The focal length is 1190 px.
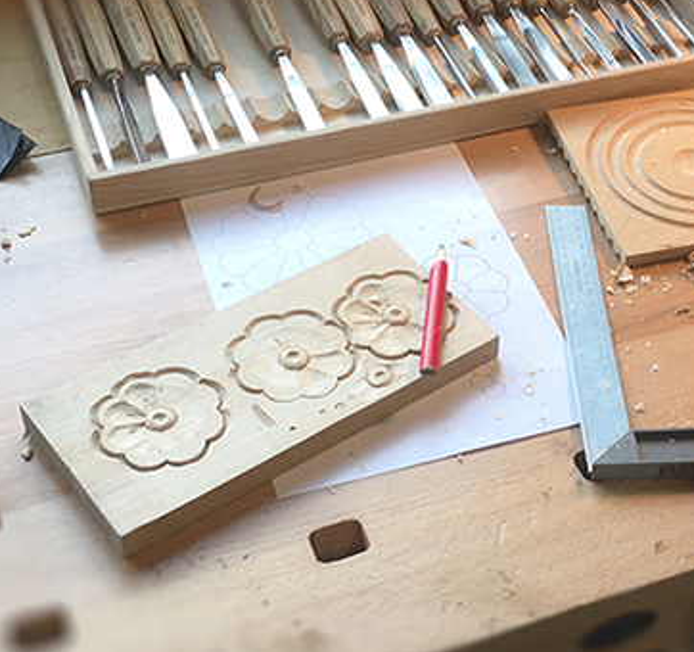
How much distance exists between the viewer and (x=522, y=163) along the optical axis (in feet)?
2.74

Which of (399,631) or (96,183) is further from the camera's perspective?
(96,183)

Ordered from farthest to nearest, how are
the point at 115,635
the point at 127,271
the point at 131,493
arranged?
the point at 127,271 > the point at 131,493 > the point at 115,635

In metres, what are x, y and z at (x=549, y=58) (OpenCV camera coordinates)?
(0.15, -0.19, 0.86)

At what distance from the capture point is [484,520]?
64 cm

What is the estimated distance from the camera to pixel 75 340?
71cm

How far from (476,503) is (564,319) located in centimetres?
15

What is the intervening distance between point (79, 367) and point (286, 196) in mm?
194

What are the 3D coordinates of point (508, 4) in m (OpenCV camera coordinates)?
(0.12, -0.24, 0.87)

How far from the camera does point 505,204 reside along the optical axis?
810 mm

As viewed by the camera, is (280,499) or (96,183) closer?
(280,499)

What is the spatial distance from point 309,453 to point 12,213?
0.88 ft

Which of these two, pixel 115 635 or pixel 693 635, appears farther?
pixel 693 635

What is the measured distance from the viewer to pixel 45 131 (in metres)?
0.83

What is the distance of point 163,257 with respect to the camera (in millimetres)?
766

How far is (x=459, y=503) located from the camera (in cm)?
65

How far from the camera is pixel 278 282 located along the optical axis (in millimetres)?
737

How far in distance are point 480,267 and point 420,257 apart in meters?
0.04

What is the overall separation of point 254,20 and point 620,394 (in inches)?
14.5

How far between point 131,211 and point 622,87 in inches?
14.0

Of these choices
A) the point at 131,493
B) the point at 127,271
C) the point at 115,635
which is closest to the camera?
the point at 115,635

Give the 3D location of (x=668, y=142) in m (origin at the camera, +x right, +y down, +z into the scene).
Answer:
(0.23, -0.13, 0.82)

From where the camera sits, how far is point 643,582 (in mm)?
607
